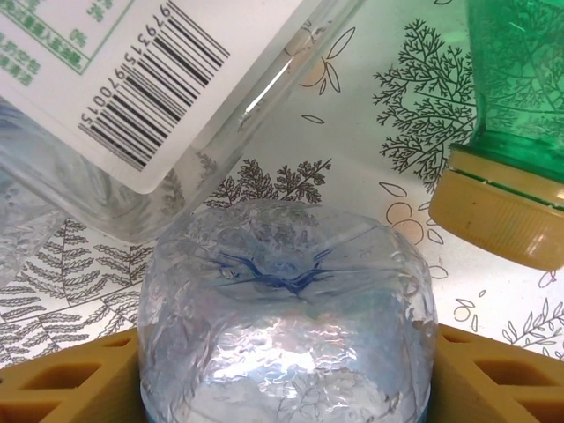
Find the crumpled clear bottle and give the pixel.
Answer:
(286,300)

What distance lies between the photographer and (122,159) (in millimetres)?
64

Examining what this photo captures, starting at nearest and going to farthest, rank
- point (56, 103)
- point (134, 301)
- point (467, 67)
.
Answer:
point (56, 103), point (467, 67), point (134, 301)

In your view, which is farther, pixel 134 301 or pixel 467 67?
pixel 134 301

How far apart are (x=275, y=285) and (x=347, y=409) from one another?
0.026 metres

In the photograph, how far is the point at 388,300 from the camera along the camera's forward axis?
0.070 metres

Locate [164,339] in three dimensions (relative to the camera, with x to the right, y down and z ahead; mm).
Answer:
(-23, 26, 71)

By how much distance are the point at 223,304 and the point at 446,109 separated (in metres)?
0.083

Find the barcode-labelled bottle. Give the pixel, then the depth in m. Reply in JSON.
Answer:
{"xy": [133, 88], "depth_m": 0.061}

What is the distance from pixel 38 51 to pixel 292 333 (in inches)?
2.61

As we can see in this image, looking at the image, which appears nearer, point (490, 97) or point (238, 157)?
point (490, 97)

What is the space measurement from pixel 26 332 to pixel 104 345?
0.228ft

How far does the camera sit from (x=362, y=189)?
0.107 metres

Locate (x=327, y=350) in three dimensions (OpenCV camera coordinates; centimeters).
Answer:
(0.9, 2.6, 6.4)

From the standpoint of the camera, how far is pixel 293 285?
0.235 feet

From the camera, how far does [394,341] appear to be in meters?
0.067

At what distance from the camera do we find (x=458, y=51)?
3.78 inches

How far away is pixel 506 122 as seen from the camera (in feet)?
0.229

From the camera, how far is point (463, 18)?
9.4cm
